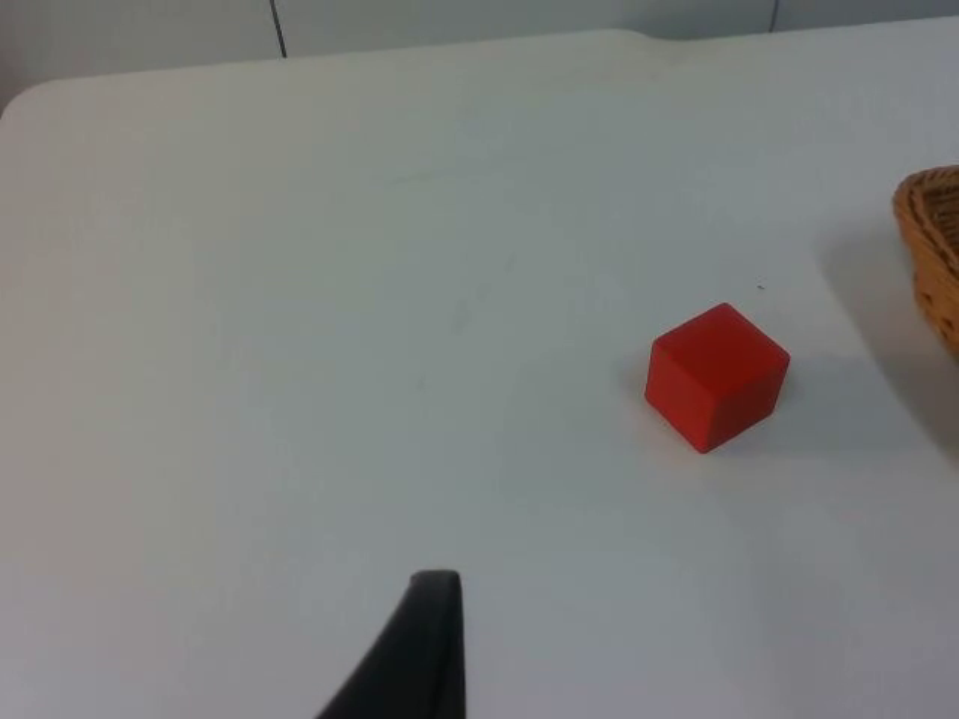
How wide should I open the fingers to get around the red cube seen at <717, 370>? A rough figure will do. I'd estimate 0.06 m.
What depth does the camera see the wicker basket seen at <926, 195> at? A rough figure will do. Roughly 0.51 m.
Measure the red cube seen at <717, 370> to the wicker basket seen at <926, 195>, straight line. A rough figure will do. Estimated: 0.17 m.
